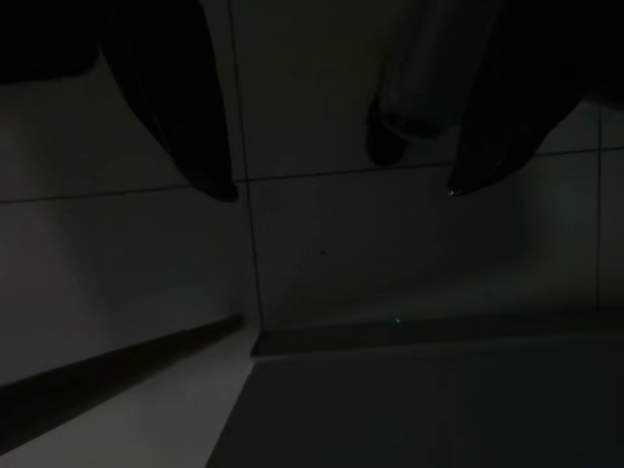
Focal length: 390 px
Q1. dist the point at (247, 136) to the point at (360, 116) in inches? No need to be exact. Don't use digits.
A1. seven inches

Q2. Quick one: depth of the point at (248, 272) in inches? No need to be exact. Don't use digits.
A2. twenty-seven inches

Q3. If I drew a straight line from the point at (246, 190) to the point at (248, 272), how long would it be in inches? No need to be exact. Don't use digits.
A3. six inches

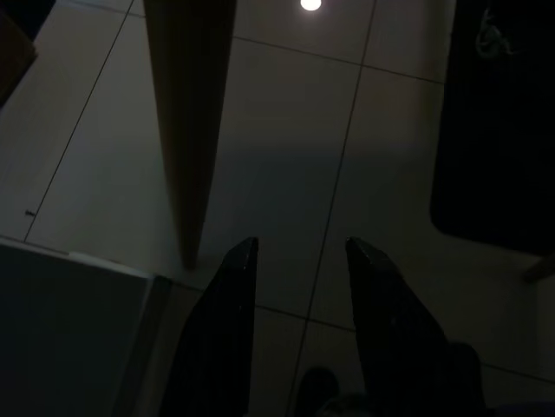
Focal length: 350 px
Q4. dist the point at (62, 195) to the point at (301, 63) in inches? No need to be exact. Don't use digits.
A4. twenty-four inches

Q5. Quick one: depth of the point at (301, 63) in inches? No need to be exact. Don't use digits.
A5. thirty-two inches

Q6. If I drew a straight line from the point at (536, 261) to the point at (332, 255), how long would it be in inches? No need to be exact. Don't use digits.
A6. seventeen inches

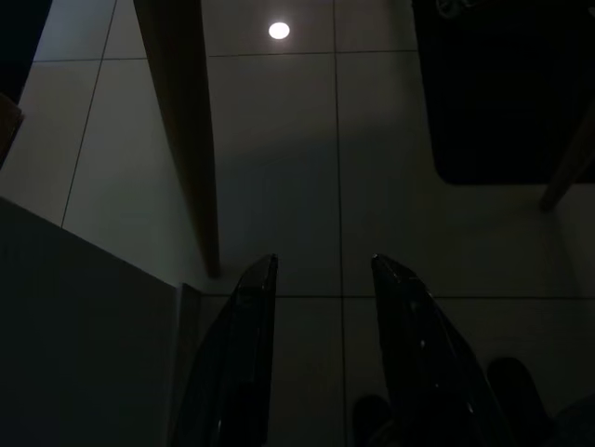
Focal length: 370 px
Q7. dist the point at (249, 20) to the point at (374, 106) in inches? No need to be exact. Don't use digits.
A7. sixteen inches

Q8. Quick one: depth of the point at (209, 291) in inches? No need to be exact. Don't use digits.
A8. twenty-eight inches

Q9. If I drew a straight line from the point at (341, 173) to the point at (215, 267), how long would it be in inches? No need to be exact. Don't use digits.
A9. thirteen inches

